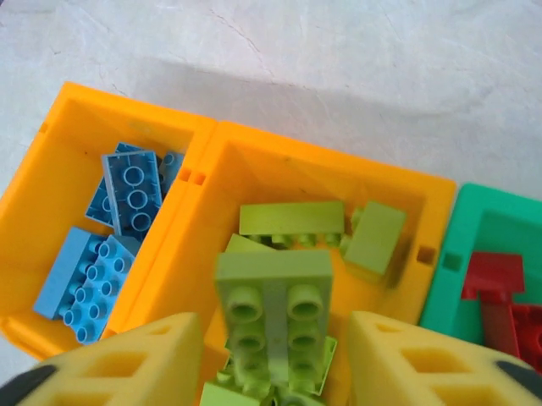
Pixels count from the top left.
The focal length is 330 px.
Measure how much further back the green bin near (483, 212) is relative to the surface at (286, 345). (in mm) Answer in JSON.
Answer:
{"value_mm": 29}
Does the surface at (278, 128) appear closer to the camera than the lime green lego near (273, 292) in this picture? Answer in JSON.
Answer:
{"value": false}
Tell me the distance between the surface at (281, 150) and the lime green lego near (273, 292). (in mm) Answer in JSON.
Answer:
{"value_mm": 91}
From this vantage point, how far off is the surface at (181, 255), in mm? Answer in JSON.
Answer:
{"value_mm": 168}
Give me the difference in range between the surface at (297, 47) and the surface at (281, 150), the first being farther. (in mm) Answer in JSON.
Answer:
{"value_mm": 109}
